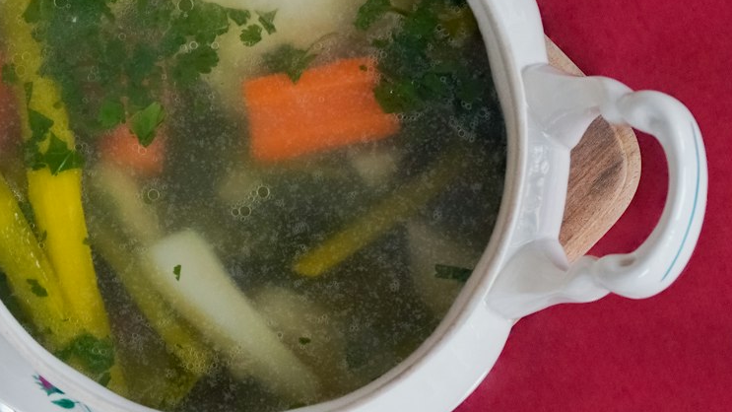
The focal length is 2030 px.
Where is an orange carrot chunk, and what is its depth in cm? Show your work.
Pixel: (314, 110)
Edge pixels: (250, 122), (376, 101)
Size in the image = √((376 - 250)² + (122 - 101)²) = 128 px
Physical size ≈ 4.6 cm
Distance = focal length × physical size / size in the image = 2030 × 4.6 / 128 = 73.0 cm
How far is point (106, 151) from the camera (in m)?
0.716
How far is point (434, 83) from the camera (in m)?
0.713
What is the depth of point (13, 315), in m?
0.702
